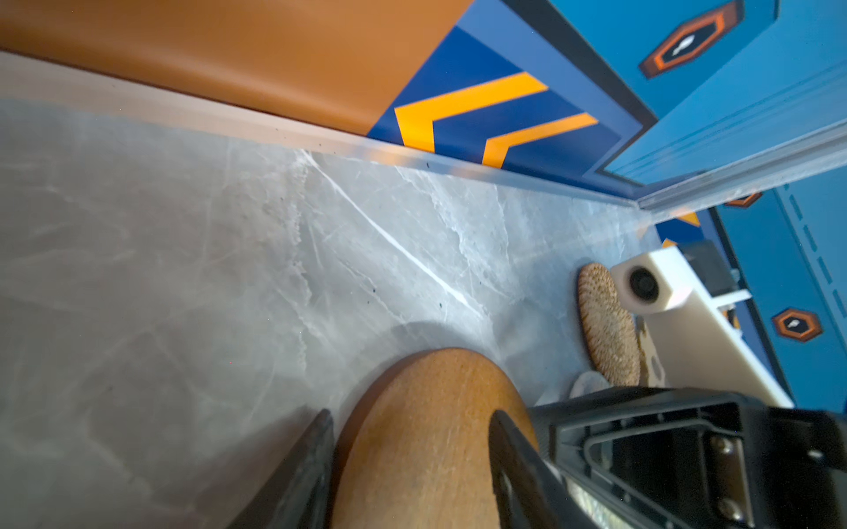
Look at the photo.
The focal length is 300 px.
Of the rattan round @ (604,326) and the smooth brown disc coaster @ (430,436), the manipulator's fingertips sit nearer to the smooth brown disc coaster.
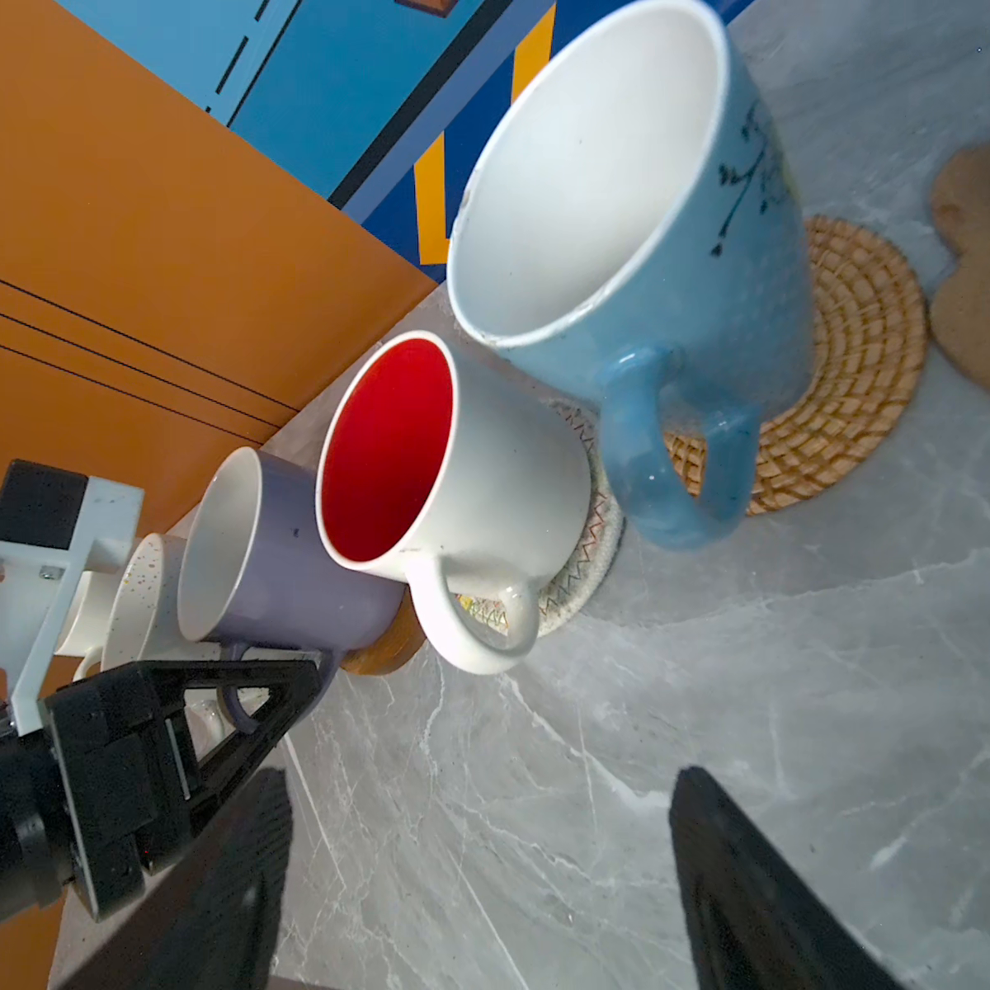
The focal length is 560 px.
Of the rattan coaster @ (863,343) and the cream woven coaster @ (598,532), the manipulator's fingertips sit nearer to the cream woven coaster.
